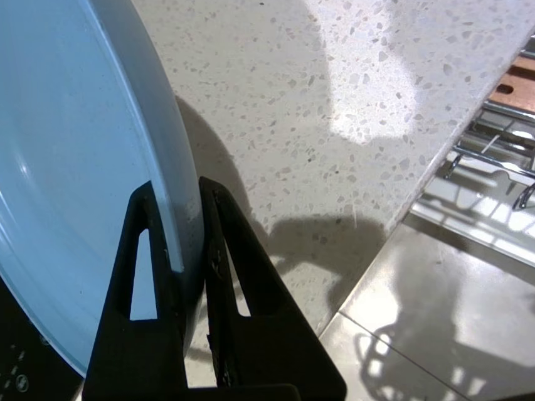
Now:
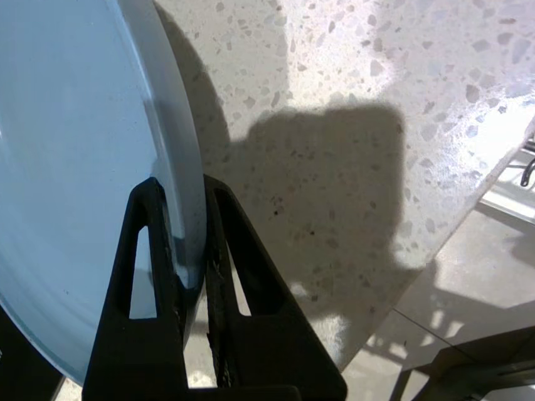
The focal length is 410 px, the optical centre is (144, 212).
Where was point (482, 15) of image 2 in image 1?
[451, 21]
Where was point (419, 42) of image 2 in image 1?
[411, 39]
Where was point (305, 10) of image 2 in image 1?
[334, 20]
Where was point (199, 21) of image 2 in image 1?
[258, 30]
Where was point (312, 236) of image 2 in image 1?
[336, 174]
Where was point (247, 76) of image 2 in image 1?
[291, 65]
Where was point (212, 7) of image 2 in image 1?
[268, 20]
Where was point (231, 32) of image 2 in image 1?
[281, 36]
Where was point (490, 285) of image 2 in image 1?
[511, 341]
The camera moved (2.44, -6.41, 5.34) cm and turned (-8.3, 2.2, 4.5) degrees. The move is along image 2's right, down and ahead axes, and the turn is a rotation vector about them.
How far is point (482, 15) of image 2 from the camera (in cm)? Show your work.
Match in image 1: (451, 21)
Lens distortion: small
With the camera's turn undone = (451, 21) rotated by (8.3, -2.2, -4.5) degrees = (433, -75)
Parallax in y = -75 − 15 = -90 px
Pixels from centre = -75 − 212 = -287 px
Depth = (focal length × move down − pixels from centre × move ahead) ÷ parallax = (410 × (-6.41) − (-287) × 5.34) ÷ (-90) = (-2628.1 − (-1532.58)) ÷ (-90) = -1095.52 ÷ (-90) = 12.2 cm
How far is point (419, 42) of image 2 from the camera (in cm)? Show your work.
Match in image 1: (411, 39)
Lens distortion: small
With the camera's turn undone = (411, 39) rotated by (8.3, -2.2, -4.5) degrees = (392, -52)
Parallax in y = -52 − 42 = -94 px
Pixels from centre = -52 − 212 = -264 px
Depth = (focal length × move down − pixels from centre × move ahead) ÷ parallax = (410 × (-6.41) − (-264) × 5.34) ÷ (-94) = (-2628.1 − (-1409.76)) ÷ (-94) = -1218.34 ÷ (-94) = 13.0 cm
